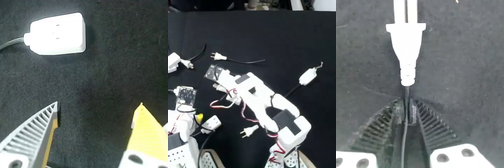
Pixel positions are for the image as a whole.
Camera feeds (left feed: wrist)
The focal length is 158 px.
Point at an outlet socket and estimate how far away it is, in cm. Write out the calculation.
Location: (57, 33)
Endpoints: (24, 38), (85, 31)
Apparent span = √((85 - 24)² + (38 - 31)²) = 61 px
Actual span ≈ 5.0 cm
Depth = focal length · actual span / apparent span = 158 · 5.0 / 61 = 13.0 cm
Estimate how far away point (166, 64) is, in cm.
11.1
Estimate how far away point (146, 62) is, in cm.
11.5
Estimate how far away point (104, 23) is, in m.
0.127
